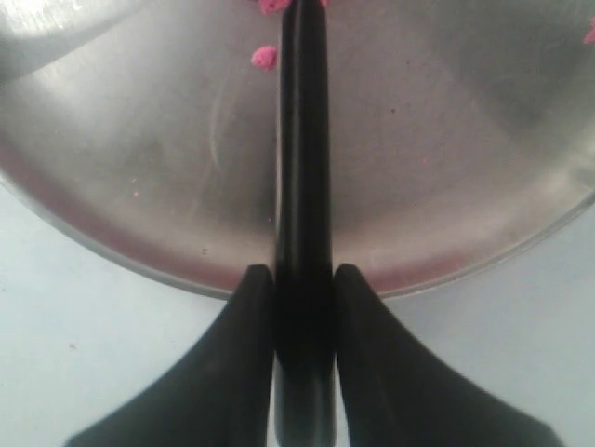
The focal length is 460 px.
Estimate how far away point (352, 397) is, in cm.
6.7
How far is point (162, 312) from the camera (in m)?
0.17
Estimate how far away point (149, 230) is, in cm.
15.5
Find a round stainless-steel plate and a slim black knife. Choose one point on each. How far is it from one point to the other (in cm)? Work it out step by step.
Round stainless-steel plate: at (140, 141), depth ~ 15.3 cm
Slim black knife: at (301, 141), depth ~ 13.0 cm
Offset in the image plane ~ 5.3 cm
Depth offset = 15.3 - 13.0 = 2.3 cm
Distance = sqrt(offset in the image plane**2 + depth offset**2) = sqrt(5.3**2 + 2.3**2) = 5.8 cm
